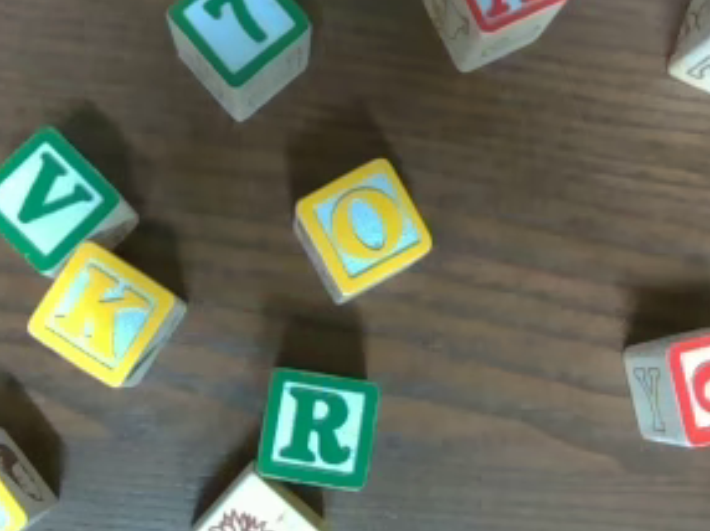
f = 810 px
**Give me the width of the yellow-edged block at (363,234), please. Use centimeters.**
3.2

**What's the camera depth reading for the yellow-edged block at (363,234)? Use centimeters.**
22.4

